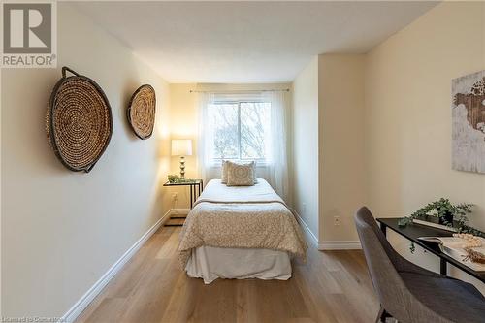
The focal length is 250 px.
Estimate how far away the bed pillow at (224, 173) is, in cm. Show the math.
Edges: (224, 160), (223, 183)
Physical size ≈ 38.9 cm
Size in pixels = √((224 − 223)² + (183 − 160)²) = 23 px
Depth = focal length × physical size ÷ size in pixels = 250 × 38.9 ÷ 23 = 422.8 cm
